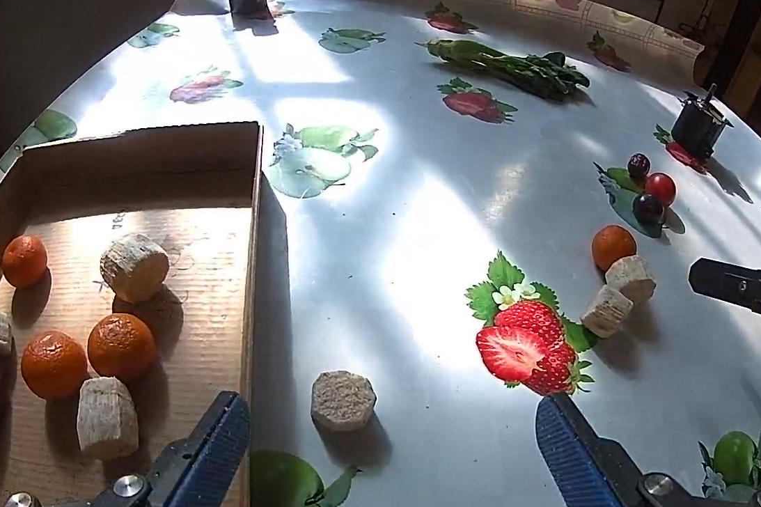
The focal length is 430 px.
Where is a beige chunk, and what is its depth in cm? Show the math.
Pixel: (343, 400)
Edge pixels: (312, 400), (375, 402)
Apparent size = √((375 − 312)² + (402 − 400)²) = 63 px
Real size ≈ 2.6 cm
Depth = focal length × real size / apparent size = 430 × 2.6 / 63 = 17.7 cm
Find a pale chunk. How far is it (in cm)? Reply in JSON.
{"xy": [134, 264], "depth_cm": 18.1}
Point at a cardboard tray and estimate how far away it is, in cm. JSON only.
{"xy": [184, 186], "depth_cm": 25.9}
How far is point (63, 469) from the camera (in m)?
0.139
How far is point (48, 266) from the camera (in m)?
0.205
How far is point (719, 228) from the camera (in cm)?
31.9
